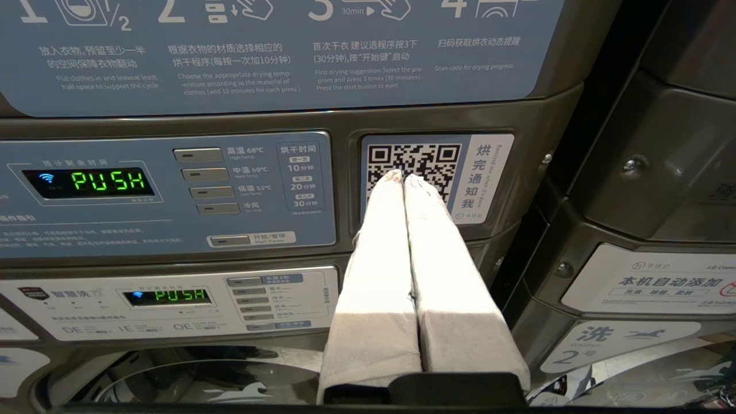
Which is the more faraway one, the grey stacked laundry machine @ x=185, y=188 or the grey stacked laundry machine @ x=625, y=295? the grey stacked laundry machine @ x=625, y=295
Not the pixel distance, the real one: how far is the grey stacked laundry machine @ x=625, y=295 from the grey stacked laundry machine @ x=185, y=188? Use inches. 16.7 inches
